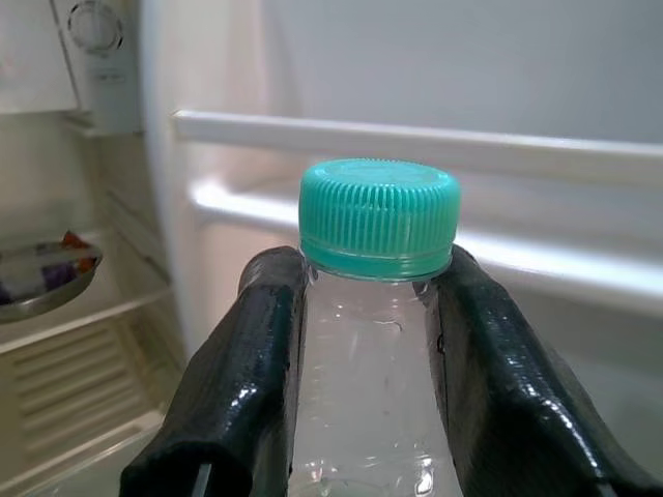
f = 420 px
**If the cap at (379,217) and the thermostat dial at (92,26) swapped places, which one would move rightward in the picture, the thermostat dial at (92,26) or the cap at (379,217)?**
The thermostat dial

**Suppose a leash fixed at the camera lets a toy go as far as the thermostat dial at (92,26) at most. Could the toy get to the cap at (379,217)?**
Yes

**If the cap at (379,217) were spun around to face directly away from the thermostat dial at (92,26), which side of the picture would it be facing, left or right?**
Right

